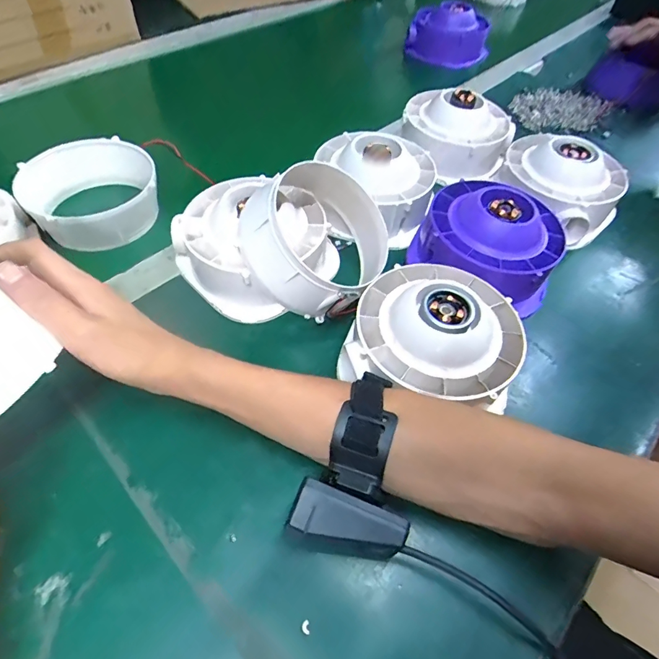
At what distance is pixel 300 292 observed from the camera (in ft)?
1.10

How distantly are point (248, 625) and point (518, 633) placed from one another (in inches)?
6.32

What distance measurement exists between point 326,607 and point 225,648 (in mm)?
61

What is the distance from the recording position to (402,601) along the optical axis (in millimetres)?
261

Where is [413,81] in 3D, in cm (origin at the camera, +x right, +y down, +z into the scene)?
(16.1, -47.6, 81.7)

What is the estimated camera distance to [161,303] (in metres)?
0.39

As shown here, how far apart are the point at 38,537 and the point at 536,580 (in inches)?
12.59

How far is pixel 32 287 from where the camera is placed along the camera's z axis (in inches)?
10.05

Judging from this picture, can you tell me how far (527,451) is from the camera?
0.795 feet

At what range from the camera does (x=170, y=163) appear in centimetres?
46.4

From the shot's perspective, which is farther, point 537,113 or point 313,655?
point 537,113

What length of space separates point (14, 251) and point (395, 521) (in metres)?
0.29

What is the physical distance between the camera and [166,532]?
0.27m

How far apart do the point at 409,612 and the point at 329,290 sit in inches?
8.66

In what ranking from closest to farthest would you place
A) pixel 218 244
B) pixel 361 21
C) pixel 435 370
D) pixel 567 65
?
pixel 435 370
pixel 218 244
pixel 567 65
pixel 361 21

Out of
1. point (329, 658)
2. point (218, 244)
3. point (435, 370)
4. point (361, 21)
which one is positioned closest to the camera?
point (329, 658)

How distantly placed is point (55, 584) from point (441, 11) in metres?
0.89

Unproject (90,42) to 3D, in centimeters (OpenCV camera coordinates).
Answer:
(-35.8, -43.1, 63.9)

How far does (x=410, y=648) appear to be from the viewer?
0.25m

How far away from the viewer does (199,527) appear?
0.28 meters

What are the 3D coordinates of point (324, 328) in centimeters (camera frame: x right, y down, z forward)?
(-0.4, -0.1, 37.2)

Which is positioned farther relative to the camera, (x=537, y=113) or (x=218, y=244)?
(x=537, y=113)

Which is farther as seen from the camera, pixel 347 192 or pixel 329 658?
pixel 347 192
